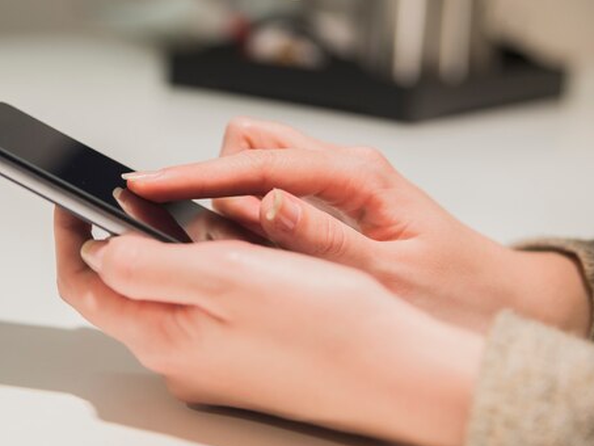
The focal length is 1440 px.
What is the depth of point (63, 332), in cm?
60.4
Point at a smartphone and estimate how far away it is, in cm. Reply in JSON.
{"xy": [75, 176], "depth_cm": 53.2}
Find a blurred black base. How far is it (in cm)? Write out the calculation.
Location: (365, 84)
Endpoints: (168, 72), (561, 92)
Span in the image = √((561 - 168)² + (92 - 72)²) = 394 px
Real span ≈ 29.8 cm
Distance from the camera = focal length · real span / span in the image = 1440 · 29.8 / 394 = 108.9 cm
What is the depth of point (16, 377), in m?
0.559
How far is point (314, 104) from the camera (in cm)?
107.2
